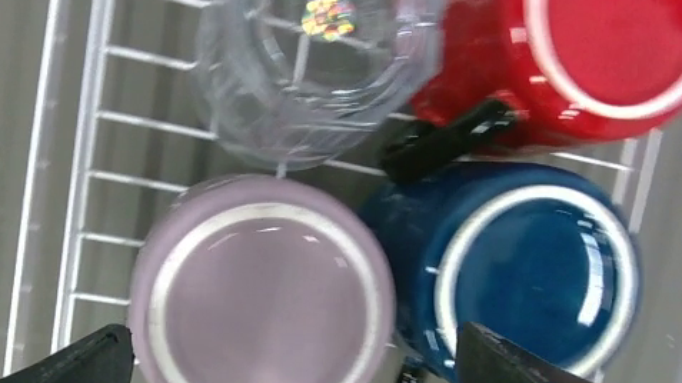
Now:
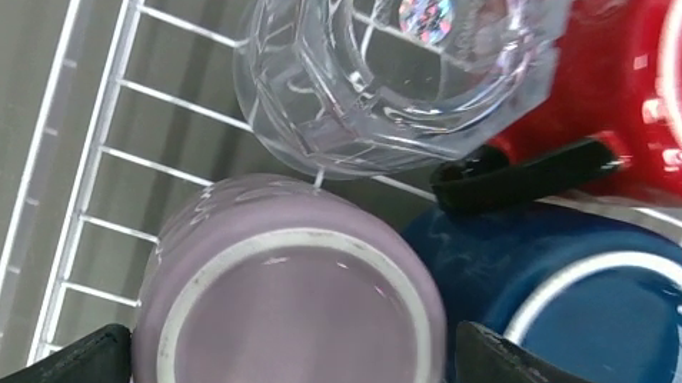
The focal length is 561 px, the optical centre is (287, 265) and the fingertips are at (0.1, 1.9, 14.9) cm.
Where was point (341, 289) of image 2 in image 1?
[292, 251]
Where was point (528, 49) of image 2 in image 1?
[416, 32]
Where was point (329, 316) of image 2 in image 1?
[286, 275]
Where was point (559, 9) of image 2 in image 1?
out of view
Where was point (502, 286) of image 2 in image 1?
[434, 231]
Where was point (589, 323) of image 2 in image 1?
[511, 251]
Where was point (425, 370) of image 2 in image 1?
[375, 309]
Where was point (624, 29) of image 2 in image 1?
[498, 5]
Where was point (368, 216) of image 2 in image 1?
[311, 189]
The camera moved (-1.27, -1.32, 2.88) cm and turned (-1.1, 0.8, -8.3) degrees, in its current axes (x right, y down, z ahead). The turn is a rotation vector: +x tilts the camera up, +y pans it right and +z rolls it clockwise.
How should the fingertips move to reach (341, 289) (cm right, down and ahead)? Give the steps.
Match in image 1: (292, 251)
Lens distortion: small
Corrected for the turn = (292, 251) rotated by (1.1, -0.8, 8.3) degrees = (287, 241)
Shift in x = 287 - 341 = -54 px
Pixels from centre = 287 - 287 = 0 px
Depth = (focal length × move right - pixels from centre × move ahead) / shift = (561 × (-1.27) - 0 × 2.88) / (-54) = (-712.47 - 0) / (-54) = -712.47 / (-54) = 13.2 cm
Right of the camera = (x - centre x) × depth / focal length = (341 - 287) × 13.2 / 561 = 1.3 cm
Down from the camera = (y - centre y) × depth / focal length = (289 - 265) × 13.2 / 561 = 0.6 cm
Offset = (right, down, depth) - fingertips = (1.3, 0.6, 13.2) - (0.1, 1.9, 14.9) = (1.2, -1.3, -1.7) cm
Would the fingertips close on that exact spot? no
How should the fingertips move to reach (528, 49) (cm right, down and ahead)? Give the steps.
Match in image 1: (416, 32)
Lens distortion: small
Corrected for the turn = (416, 32) rotated by (1.1, -0.8, 8.3) degrees = (442, 41)
Shift in x = 442 - 528 = -86 px
Pixels from centre = 442 - 287 = 155 px
Depth = (focal length × move right - pixels from centre × move ahead) / shift = (561 × (-1.27) - 155 × 2.88) / (-86) = (-712.47 - 446.4) / (-86) = -1158.87 / (-86) = 13.5 cm
Right of the camera = (x - centre x) × depth / focal length = (528 - 287) × 13.5 / 561 = 5.8 cm
Down from the camera = (y - centre y) × depth / focal length = (49 - 265) × 13.5 / 561 = -5.2 cm
Offset = (right, down, depth) - fingertips = (5.8, -5.2, 13.5) - (0.1, 1.9, 14.9) = (5.7, -7.1, -1.4) cm
Would the fingertips close on that exact spot? no
